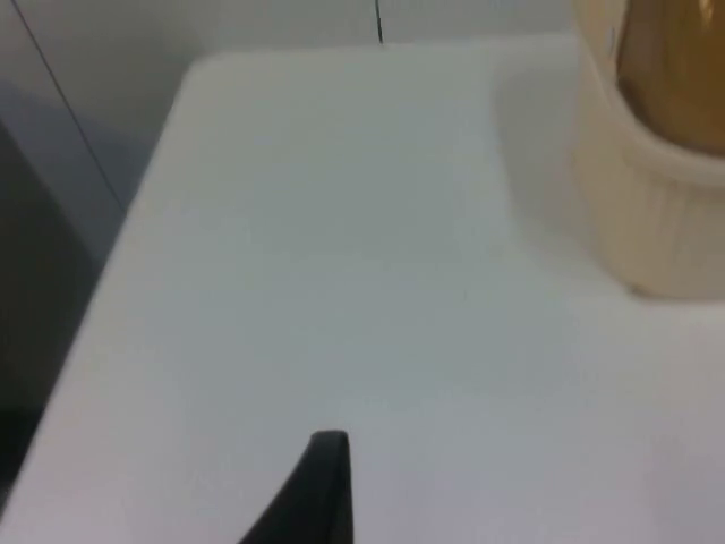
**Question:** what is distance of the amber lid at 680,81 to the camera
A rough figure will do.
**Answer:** The camera is 41 cm from the amber lid at 680,81.

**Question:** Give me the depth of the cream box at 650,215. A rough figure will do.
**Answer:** The cream box at 650,215 sits about 45 cm away.

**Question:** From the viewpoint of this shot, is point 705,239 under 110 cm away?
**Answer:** yes

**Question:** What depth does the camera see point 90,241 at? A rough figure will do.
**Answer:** 104 cm.

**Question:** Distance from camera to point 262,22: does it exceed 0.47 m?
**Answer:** yes

